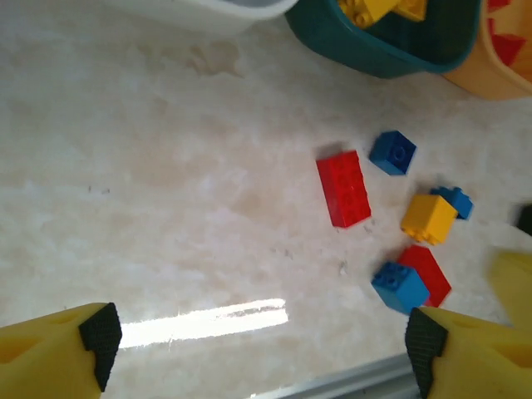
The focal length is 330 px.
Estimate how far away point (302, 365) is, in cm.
29.9
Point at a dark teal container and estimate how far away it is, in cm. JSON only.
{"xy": [383, 56], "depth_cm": 24.3}
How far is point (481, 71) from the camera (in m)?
0.311
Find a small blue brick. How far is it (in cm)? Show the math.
Pixel: (392, 153)
Opposite edges: (377, 140), (409, 165)
Apparent span = sqrt((409 - 377)**2 + (165 - 140)**2) = 41 px
Physical span ~ 3.9 cm
Distance from the camera = focal length * physical span / apparent span = 330 * 3.9 / 41 = 31.4 cm
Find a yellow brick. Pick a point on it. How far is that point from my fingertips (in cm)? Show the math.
Where the fingertips would meet: pixel (263, 321), depth ~ 9.4 cm
Yellow brick: pixel (429, 218), depth ~ 31.5 cm
Forward = object depth - fingertip depth = 31.5 - 9.4 = 22.1 cm
Right of the fingertips ~ 16.3 cm
Down from the fingertips ~ -1.9 cm
Straight-line distance = sqrt(forward**2 + right**2 + down**2) = sqrt(22.1**2 + 16.3**2 + (-1.9)**2) = 27.5 cm
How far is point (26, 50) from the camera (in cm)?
19.8
